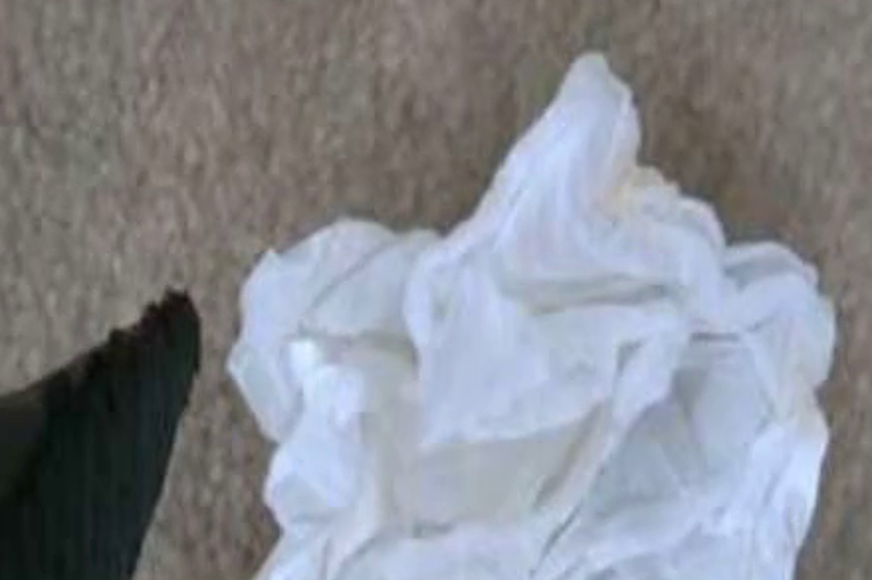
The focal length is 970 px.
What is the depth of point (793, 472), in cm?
13.8
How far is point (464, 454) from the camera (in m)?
0.126
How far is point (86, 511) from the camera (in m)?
0.091
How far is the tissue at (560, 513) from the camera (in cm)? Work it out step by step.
True size ≈ 7.7 cm
Opposite edges: (264, 496), (810, 529)
Size in pixels = sqrt((810 - 264)^2 + (529 - 496)^2) = 547 px
Depth = focal length * true size / size in pixels = 970 * 7.7 / 547 = 13.7 cm
